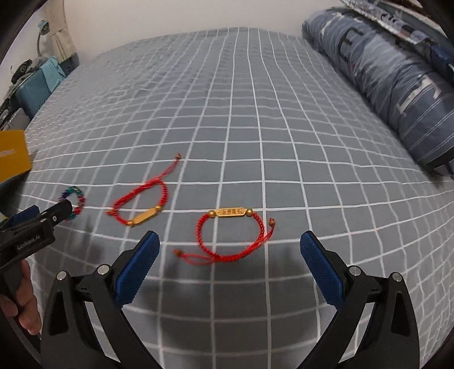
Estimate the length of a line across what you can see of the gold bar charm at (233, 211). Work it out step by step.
Physical span ≈ 3.0 cm
Edges: (215, 212), (245, 211)
Span in the image = √((245 − 215)² + (212 − 211)²) = 30 px
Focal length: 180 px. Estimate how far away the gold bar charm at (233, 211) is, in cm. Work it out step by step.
Distance from the camera = focal length × physical span / span in the image = 180 × 3.0 / 30 = 18.0 cm
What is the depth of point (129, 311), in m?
0.11
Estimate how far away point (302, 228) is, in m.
0.17
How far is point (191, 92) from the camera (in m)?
0.35
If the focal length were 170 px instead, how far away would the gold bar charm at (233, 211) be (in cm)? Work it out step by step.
Distance from the camera = focal length × physical span / span in the image = 170 × 3.0 / 30 = 17.0 cm
